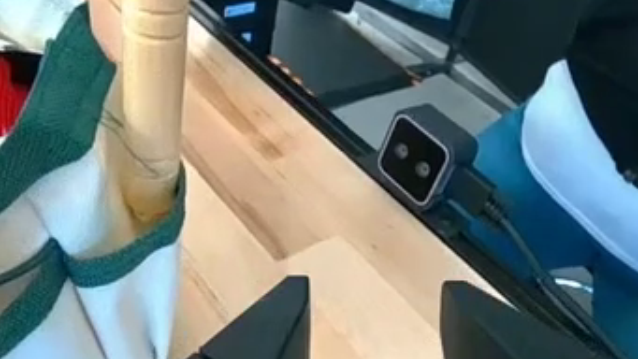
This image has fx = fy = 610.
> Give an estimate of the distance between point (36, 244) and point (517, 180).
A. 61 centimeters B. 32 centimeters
A. 61 centimeters
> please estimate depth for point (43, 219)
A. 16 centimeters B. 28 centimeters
A. 16 centimeters
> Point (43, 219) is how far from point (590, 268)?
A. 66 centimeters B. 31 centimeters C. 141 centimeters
A. 66 centimeters
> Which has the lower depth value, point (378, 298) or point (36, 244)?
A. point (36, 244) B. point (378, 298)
A. point (36, 244)
